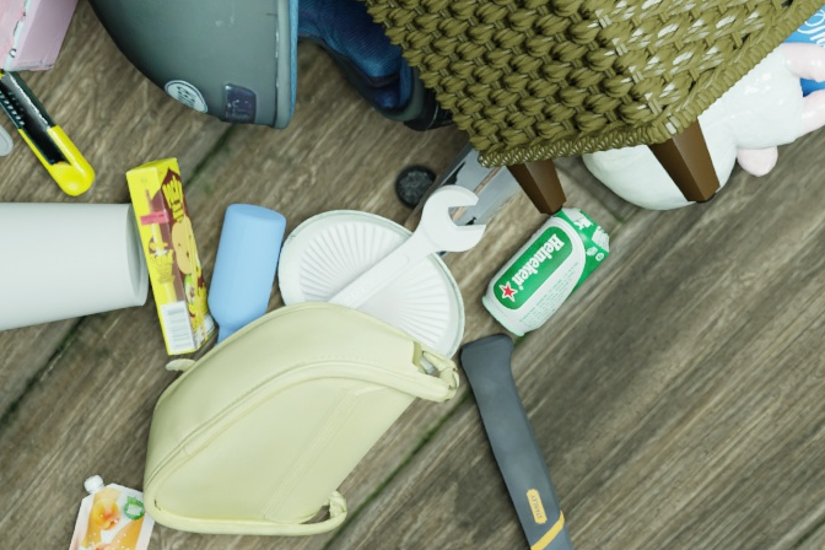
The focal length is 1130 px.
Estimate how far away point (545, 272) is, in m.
0.839
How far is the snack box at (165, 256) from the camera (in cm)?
89.6
